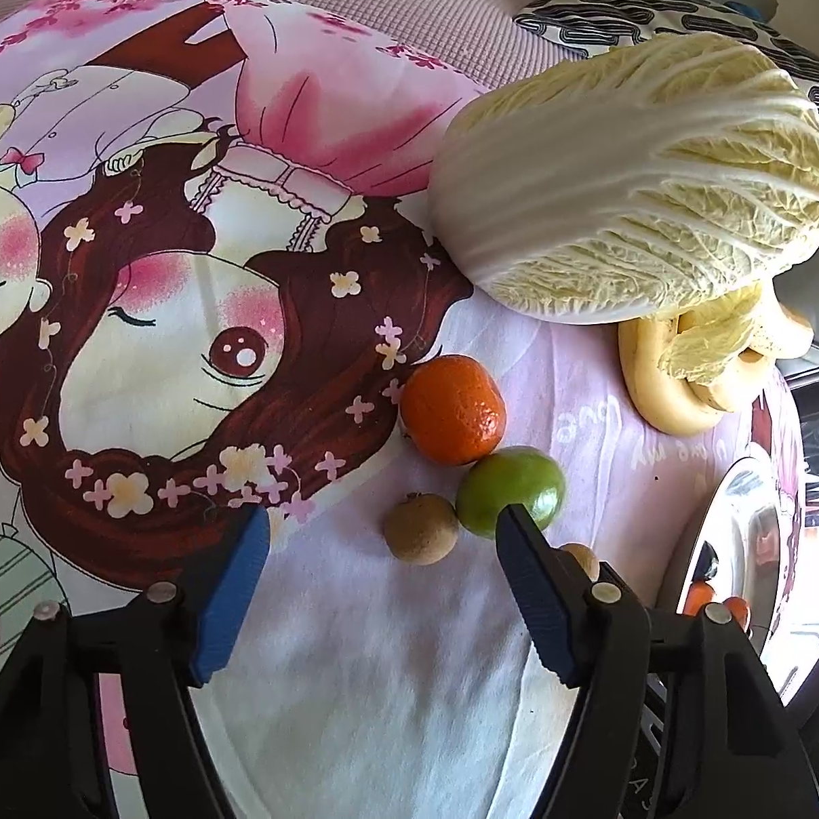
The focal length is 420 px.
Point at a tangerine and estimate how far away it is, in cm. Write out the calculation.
Pixel: (451, 401)
Edge pixels: (427, 362), (478, 459)
Span in the image = √((478 − 427)² + (459 − 362)²) = 110 px
True span ≈ 3.9 cm
Distance = focal length × true span ÷ span in the image = 420 × 3.9 ÷ 110 = 14.9 cm
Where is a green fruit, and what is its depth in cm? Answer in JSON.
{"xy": [518, 474], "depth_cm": 13.9}
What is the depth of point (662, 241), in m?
0.100
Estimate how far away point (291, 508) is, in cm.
13.8
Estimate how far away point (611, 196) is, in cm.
9.9
